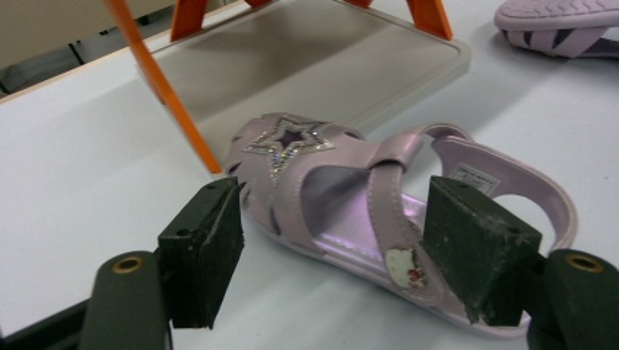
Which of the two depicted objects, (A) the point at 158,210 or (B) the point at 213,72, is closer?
(A) the point at 158,210

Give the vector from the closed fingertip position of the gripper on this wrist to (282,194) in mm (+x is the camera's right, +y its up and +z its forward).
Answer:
(-22, -2, 35)

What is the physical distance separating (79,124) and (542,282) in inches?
14.07

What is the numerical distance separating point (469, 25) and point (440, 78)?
11.7 cm

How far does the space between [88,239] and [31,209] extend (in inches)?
2.62

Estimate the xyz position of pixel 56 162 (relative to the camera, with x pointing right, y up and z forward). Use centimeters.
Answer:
(-21.1, 1.1, 26.2)

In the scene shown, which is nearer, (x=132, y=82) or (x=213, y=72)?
(x=213, y=72)

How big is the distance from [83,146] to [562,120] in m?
0.38

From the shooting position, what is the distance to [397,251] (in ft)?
0.35

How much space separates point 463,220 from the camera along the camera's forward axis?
3.16 inches

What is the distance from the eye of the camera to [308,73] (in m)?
0.28

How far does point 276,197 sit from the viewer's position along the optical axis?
0.15 meters

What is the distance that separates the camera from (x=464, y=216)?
80 millimetres

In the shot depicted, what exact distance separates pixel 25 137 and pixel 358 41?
12.87 inches

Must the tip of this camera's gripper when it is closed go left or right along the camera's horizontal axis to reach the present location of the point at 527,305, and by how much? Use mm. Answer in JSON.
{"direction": "right", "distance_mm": 37}

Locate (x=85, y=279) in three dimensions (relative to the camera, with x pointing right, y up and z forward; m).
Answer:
(-0.133, -0.062, 0.186)

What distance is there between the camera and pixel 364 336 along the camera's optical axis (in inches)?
5.88

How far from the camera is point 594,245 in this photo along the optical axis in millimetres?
164

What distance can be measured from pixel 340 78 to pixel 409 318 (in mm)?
197

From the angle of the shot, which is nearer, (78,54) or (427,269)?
(427,269)

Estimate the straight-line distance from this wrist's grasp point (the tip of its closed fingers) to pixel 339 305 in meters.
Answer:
0.07

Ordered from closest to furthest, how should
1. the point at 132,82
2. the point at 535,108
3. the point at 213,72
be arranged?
the point at 535,108 → the point at 213,72 → the point at 132,82

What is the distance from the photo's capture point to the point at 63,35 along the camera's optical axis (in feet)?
5.21

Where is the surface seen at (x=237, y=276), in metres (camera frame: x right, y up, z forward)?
(-0.040, -0.056, 0.177)

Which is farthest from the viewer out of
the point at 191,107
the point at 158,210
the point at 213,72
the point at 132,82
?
the point at 132,82

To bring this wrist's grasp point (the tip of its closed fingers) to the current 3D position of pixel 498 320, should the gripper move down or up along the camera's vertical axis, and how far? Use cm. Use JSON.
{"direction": "down", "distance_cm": 2.6}

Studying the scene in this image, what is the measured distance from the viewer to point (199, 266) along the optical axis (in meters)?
0.07
